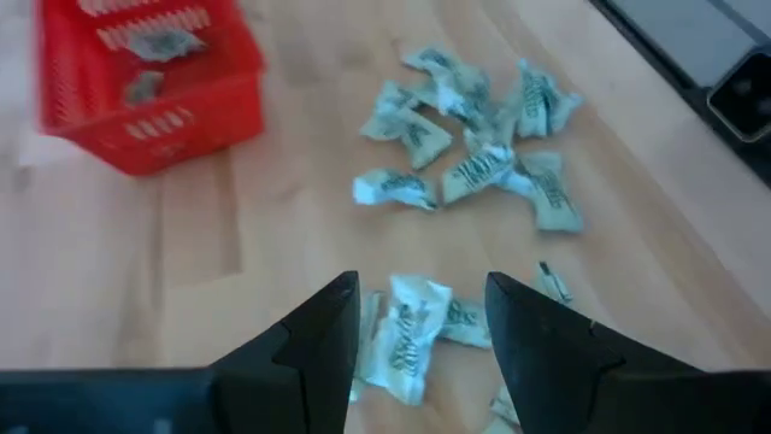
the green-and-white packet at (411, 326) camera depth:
17.2cm
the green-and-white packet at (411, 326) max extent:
5.6cm
